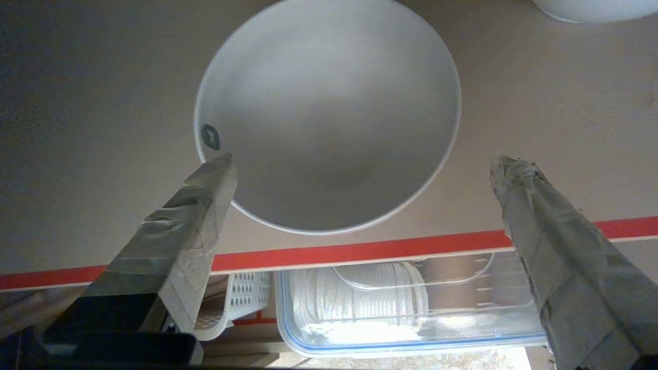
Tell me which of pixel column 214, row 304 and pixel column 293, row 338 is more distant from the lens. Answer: Of pixel column 214, row 304 and pixel column 293, row 338, the one sitting further away is pixel column 214, row 304.
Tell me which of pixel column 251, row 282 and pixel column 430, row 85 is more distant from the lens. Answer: Of pixel column 251, row 282 and pixel column 430, row 85, the one sitting further away is pixel column 251, row 282.
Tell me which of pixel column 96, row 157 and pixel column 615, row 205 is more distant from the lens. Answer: Of pixel column 96, row 157 and pixel column 615, row 205, the one sitting further away is pixel column 96, row 157.
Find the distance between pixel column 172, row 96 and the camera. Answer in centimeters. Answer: The distance from the camera to pixel column 172, row 96 comes out to 24.4 cm.
